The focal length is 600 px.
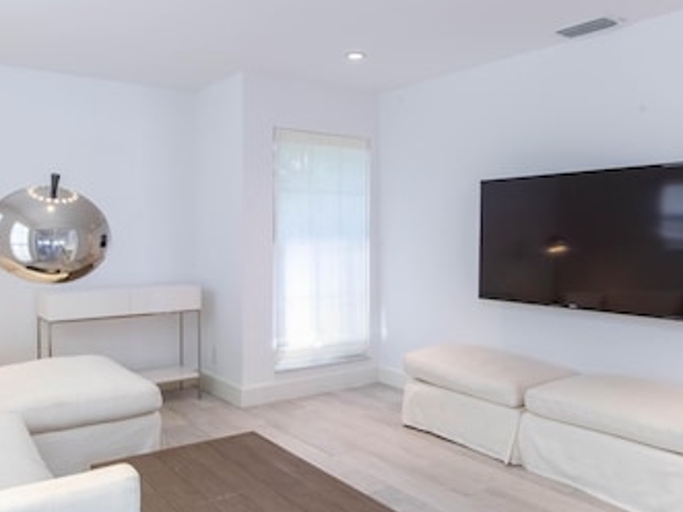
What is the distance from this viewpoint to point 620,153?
3.50m

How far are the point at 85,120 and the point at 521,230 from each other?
3.16 meters

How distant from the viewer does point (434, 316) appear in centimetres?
457

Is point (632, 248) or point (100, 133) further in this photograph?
point (100, 133)

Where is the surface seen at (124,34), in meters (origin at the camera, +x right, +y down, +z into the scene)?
(-1.24, -1.27, 3.36)

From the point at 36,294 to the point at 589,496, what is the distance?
364 cm

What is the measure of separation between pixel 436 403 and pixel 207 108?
2.79m

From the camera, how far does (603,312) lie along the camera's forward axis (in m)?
3.48

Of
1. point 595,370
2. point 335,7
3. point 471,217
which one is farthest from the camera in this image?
point 471,217

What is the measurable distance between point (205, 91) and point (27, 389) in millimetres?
2708

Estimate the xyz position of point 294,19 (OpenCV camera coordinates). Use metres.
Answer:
(-0.26, -1.26, 3.18)

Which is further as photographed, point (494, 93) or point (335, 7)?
point (494, 93)

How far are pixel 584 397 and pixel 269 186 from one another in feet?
8.17

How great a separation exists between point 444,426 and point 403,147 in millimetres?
2179

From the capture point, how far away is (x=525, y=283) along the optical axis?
3783mm

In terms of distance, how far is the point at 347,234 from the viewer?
486cm

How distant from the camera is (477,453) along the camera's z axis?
11.5 ft

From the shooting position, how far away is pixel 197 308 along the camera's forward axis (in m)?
4.46

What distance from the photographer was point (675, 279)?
309 centimetres

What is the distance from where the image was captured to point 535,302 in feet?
12.3

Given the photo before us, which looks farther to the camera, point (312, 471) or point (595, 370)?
point (595, 370)

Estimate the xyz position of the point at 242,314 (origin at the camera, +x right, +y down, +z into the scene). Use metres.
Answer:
(-0.72, 0.42, 4.31)

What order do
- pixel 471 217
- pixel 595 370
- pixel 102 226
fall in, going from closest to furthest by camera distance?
1. pixel 102 226
2. pixel 595 370
3. pixel 471 217
